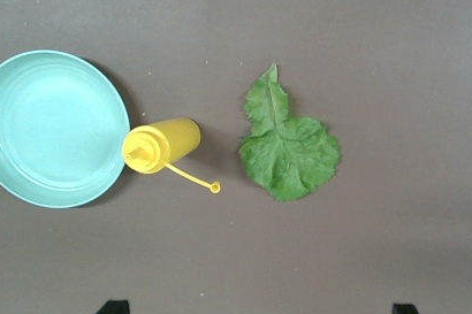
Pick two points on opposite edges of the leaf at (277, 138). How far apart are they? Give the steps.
Actual size ≈ 14.1 cm
Edges: (246, 102), (318, 187)
Apparent size = √((318 − 246)² + (187 − 102)²) = 111 px
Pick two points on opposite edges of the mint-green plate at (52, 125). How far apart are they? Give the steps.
Actual size ≈ 19.6 cm
Edges: (37, 204), (62, 53)
Apparent size = √((62 − 37)² + (204 − 53)²) = 153 px
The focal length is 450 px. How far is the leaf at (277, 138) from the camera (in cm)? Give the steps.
Depth = focal length × actual size / apparent size = 450 × 14.1 / 111 = 57.2 cm
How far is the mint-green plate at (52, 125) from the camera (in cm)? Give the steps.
Depth = focal length × actual size / apparent size = 450 × 19.6 / 153 = 57.6 cm
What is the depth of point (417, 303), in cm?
60.5
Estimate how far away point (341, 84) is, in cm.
56.1
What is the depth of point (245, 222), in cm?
59.3
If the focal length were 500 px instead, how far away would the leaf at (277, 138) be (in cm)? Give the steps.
Depth = focal length × actual size / apparent size = 500 × 14.1 / 111 = 63.5 cm
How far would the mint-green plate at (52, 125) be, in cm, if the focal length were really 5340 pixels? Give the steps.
Depth = focal length × actual size / apparent size = 5340 × 19.6 / 153 = 684.1 cm
